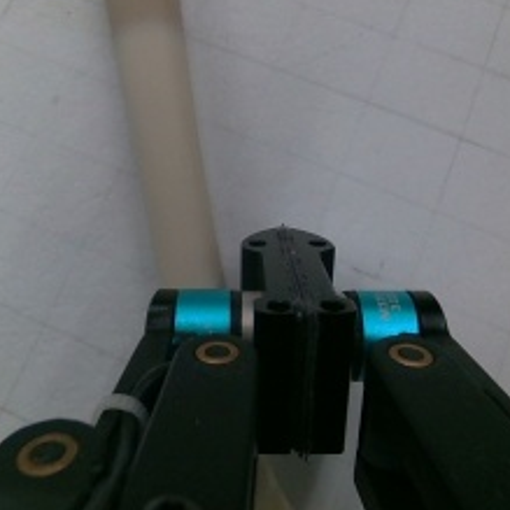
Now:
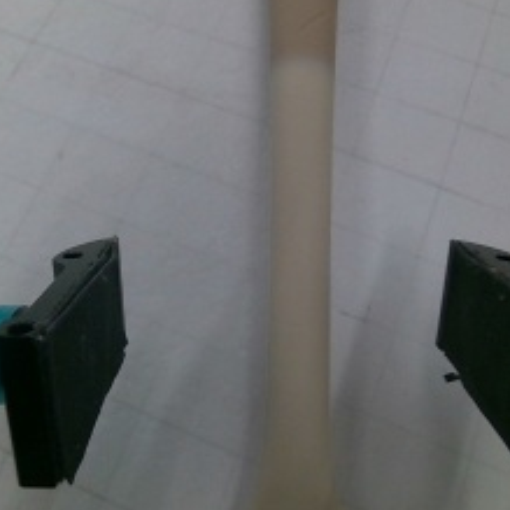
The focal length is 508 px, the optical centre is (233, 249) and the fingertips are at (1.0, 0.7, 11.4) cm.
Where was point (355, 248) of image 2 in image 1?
[368, 201]
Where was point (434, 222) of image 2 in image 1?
[453, 175]
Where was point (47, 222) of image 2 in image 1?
[42, 171]
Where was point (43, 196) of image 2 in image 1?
[37, 144]
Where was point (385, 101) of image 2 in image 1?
[404, 45]
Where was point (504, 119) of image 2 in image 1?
out of view
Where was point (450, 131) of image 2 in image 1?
[474, 78]
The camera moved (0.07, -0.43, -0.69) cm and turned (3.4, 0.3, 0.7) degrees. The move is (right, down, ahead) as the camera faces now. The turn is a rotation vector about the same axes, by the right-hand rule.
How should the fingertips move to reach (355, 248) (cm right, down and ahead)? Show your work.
Same point in image 1: (368, 201)
Lens distortion: small
Corrected for the turn = (368, 201) rotated by (-3.4, -0.3, -0.7) degrees = (364, 230)
Parallax in y = 230 - 248 = -18 px
Pixels from centre = 230 - 249 = -19 px
Depth = (focal length * move down - pixels from centre * move ahead) / parallax = (508 * (-0.43) - (-19) * (-0.69)) / (-18) = (-218.44 - 13.11) / (-18) = -231.55 / (-18) = 12.9 cm
Right of the camera = (x - centre x) * depth / focal length = (355 - 233) * 12.9 / 508 = 3.1 cm
Down from the camera = (y - centre y) * depth / focal length = (248 - 249) * 12.9 / 508 = 0.0 cm
From the fingertips = (right, down, depth) - fingertips = (3.1, 0.0, 12.9) - (1.0, 0.7, 11.4) = (2.1, -0.7, 1.5) cm
Would the fingertips close on that exact spot? no
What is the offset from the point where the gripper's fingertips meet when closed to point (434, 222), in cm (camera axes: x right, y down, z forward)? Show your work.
Same point in image 1: (453, 175)
Lens distortion: small
Corrected for the turn = (453, 175) rotated by (-3.4, -0.3, -0.7) degrees = (448, 203)
Parallax in y = 203 - 222 = -19 px
Pixels from centre = 203 - 249 = -46 px
Depth = (focal length * move down - pixels from centre * move ahead) / parallax = (508 * (-0.43) - (-46) * (-0.69)) / (-19) = (-218.44 - 31.74) / (-19) = -250.18 / (-19) = 13.2 cm
Right of the camera = (x - centre x) * depth / focal length = (434 - 233) * 13.2 / 508 = 5.2 cm
Down from the camera = (y - centre y) * depth / focal length = (222 - 249) * 13.2 / 508 = -0.7 cm
From the fingertips = (right, down, depth) - fingertips = (5.2, -0.7, 13.2) - (1.0, 0.7, 11.4) = (4.2, -1.4, 1.8) cm
Would the fingertips close on that exact spot? no
